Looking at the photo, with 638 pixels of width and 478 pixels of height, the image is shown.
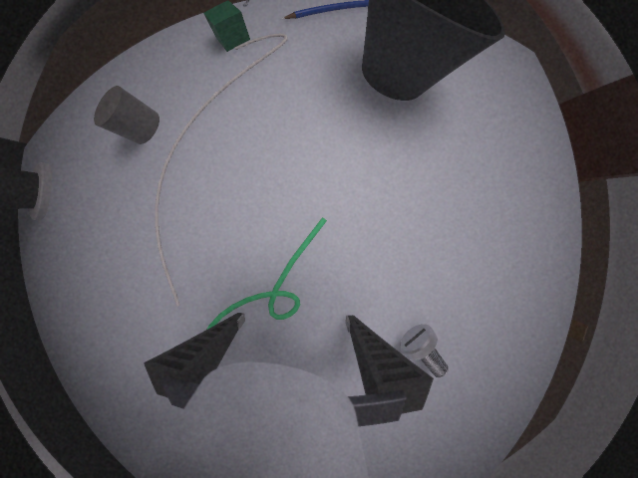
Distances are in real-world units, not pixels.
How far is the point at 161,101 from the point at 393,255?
0.255 m

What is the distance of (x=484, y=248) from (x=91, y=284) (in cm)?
42.1

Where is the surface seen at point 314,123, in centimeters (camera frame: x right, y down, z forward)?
(-0.3, -8.8, 15.4)

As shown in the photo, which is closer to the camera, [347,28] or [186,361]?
[186,361]

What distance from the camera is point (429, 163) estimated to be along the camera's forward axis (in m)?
0.159

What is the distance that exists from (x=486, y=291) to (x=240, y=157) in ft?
0.825

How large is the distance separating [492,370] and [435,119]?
292 millimetres

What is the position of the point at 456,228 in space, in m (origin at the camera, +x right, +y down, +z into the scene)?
(0.116, -0.009, 0.163)

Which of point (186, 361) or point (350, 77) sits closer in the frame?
point (186, 361)

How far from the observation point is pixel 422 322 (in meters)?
0.168

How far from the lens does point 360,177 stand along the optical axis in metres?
0.158

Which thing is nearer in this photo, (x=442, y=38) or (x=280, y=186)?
(x=442, y=38)

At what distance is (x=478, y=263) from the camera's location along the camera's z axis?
6.55 inches

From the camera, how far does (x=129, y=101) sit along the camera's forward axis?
101 mm

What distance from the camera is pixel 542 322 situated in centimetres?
17.8

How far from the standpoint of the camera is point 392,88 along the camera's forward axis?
13.7cm

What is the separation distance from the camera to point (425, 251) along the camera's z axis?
163mm
